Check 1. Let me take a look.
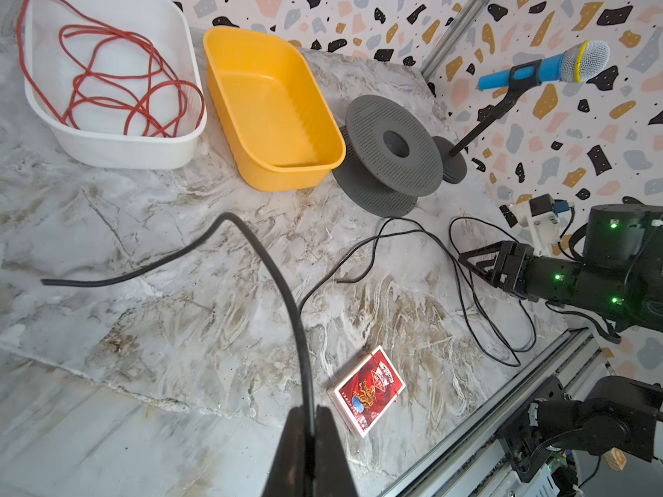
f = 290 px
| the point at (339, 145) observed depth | 444 mm. |
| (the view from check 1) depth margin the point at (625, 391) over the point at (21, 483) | 183 mm. |
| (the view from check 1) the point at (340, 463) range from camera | 69 mm. |
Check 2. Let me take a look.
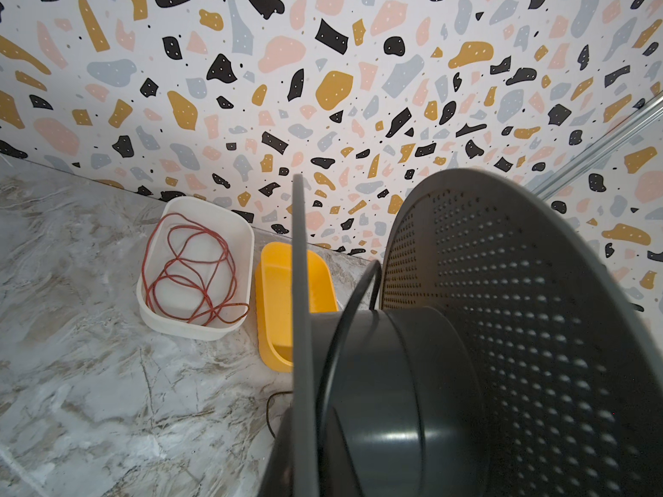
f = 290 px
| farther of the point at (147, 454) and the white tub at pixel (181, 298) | The white tub at pixel (181, 298). |
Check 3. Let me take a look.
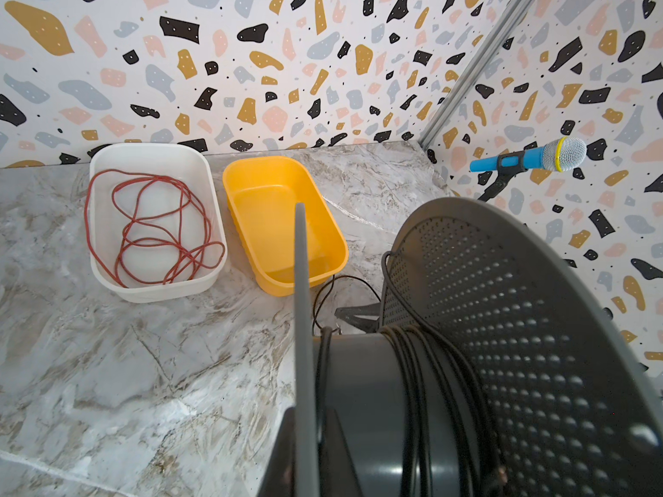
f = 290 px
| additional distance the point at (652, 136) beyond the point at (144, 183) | 89 mm. |
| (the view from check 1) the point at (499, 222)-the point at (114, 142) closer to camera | The point at (114, 142). |
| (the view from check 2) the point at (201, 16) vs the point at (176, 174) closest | The point at (201, 16). |
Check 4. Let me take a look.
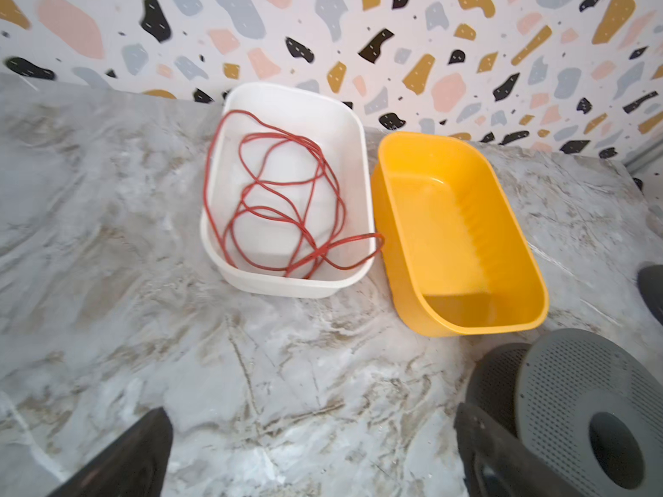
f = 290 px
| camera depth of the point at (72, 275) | 254 mm. |
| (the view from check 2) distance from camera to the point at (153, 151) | 509 mm. |
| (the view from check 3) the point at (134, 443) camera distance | 313 mm. |
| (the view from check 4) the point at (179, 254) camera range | 292 mm. |
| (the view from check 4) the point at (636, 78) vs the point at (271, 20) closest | The point at (271, 20). |
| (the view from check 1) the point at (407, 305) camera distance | 456 mm. |
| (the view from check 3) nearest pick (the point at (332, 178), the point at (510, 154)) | The point at (510, 154). |
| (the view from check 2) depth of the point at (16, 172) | 435 mm. |
